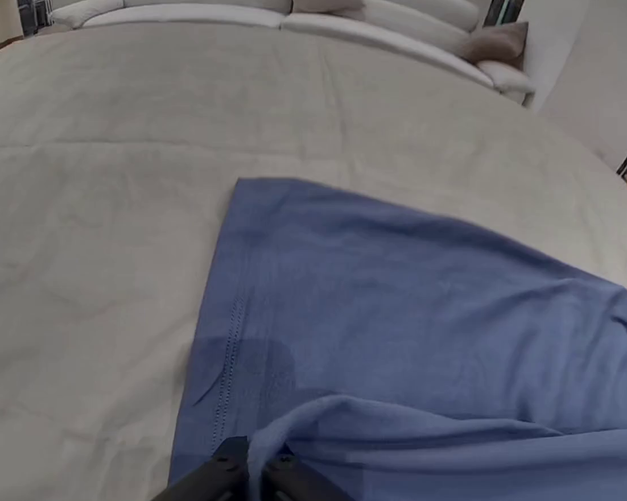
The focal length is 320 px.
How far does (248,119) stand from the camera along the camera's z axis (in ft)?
0.902

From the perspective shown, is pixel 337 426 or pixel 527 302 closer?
pixel 337 426

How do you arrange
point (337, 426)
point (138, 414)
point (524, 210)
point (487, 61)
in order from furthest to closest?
1. point (487, 61)
2. point (524, 210)
3. point (337, 426)
4. point (138, 414)

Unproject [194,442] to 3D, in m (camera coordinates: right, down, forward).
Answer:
(-0.046, 0.077, 0.107)

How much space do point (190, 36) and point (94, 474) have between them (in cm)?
64.5

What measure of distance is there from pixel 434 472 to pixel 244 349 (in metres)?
0.121

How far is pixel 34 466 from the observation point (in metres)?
0.076

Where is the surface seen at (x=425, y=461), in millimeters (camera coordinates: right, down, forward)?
(63, 104, 137)

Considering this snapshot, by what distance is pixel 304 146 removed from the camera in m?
0.260

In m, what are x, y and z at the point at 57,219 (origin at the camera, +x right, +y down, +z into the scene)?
(-0.160, -0.026, 0.161)

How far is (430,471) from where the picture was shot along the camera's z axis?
0.446 feet

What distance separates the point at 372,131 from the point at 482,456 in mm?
285

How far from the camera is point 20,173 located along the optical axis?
0.183 meters

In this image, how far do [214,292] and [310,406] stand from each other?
73 millimetres

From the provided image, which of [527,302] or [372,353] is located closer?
[372,353]

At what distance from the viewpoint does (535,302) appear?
22.4cm

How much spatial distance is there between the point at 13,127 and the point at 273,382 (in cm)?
36.6

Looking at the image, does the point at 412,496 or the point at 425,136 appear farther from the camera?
the point at 425,136

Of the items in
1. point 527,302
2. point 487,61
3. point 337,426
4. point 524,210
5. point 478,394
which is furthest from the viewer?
point 487,61

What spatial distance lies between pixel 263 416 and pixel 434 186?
0.750 feet

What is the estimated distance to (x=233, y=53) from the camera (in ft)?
1.376

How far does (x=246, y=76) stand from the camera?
1.158 ft

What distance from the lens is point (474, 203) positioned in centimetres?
27.1
